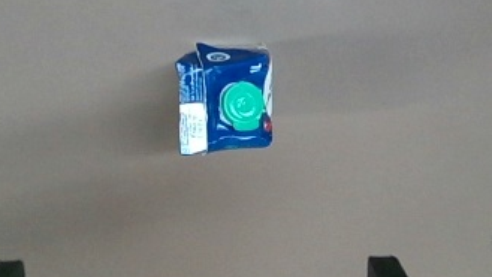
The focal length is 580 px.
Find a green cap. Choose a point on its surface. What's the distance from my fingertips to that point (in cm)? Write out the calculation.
Where the fingertips would meet: at (197, 267), depth ~ 16.4 cm
Green cap: at (240, 99), depth ~ 42.3 cm
Ahead = object depth - fingertip depth = 42.3 - 16.4 = 25.9 cm
Right of the fingertips ~ 1.4 cm
Down from the fingertips ~ -2.8 cm
Distance = sqrt(ahead**2 + right**2 + down**2) = sqrt(25.9**2 + 1.4**2 + (-2.8)**2) = 26.1 cm
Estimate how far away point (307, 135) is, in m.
0.625
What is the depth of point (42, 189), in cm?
62.7
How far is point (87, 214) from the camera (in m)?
0.630
